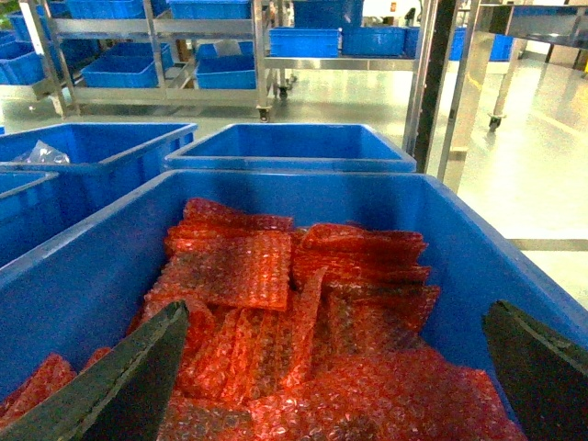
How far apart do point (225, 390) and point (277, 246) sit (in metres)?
0.181

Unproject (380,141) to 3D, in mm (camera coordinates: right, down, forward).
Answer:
(149, -161, 682)

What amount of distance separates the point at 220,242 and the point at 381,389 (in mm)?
251

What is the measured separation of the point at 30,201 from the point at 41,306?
0.258 m

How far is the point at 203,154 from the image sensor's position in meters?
0.644

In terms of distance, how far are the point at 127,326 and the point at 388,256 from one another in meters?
0.275

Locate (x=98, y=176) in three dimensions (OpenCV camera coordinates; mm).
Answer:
(-287, -74, 522)

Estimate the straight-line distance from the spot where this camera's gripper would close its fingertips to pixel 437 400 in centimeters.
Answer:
15.7

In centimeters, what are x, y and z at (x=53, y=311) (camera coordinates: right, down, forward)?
(-17.4, 5.9, 25.8)

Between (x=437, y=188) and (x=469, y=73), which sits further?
(x=469, y=73)

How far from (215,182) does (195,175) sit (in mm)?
27

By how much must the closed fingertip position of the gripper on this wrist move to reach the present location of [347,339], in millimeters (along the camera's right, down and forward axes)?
(32, 74, 217)

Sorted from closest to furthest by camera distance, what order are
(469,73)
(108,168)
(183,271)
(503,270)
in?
(503,270) → (183,271) → (108,168) → (469,73)

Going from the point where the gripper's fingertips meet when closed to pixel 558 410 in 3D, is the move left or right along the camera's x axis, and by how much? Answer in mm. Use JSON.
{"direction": "right", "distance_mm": 45}

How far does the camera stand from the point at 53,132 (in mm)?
880

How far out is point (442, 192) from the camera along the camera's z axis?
1.349 feet

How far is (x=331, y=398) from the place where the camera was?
226mm

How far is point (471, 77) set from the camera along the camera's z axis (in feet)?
2.229

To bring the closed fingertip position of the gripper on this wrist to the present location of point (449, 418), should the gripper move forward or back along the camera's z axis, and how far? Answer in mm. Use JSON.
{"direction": "forward", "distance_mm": 104}

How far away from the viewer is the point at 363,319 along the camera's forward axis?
35.4 centimetres

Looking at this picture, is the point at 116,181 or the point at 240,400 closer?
the point at 240,400

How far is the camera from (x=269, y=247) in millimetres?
402

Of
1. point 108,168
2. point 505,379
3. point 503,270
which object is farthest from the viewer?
point 108,168

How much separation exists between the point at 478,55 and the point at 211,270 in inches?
24.17

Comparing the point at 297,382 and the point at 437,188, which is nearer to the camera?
the point at 297,382

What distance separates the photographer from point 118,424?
6.8 cm

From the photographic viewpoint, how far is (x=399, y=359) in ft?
0.820
